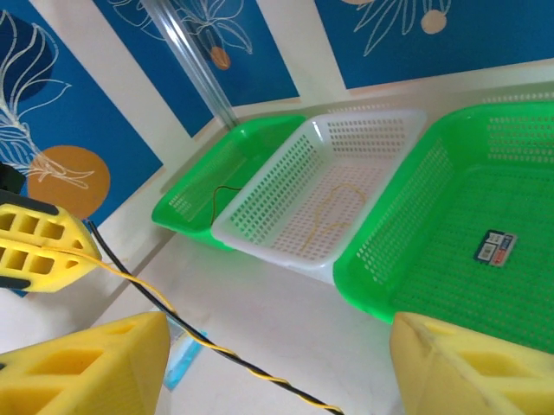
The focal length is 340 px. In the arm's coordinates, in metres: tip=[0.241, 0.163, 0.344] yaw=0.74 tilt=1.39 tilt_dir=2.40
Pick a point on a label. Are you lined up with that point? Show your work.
Label: pixel (497, 244)
Going straight down, the gripper lands: below the image
Offset right in the image ~ 0.159 m
Offset up in the image ~ 0.263 m
Image right, in the arm's axes = (cos(yaw), sin(yaw)) = (cos(0.74), sin(0.74)) = (0.738, 0.674)
Image up, in the arm's axes = (-sin(yaw), cos(yaw)) = (-0.674, 0.738)
Move = offset right * image right + offset up * image up = 0.159 * (0.738, 0.674) + 0.263 * (-0.674, 0.738) = (-0.060, 0.301) m
Target = tip + move = (0.241, 0.163) + (-0.060, 0.301) = (0.181, 0.464) m
Length of the move = sqrt((-0.060)**2 + 0.301**2) = 0.307 m
Lined up (within 0.02 m)? 0.307 >= 0.02, so no
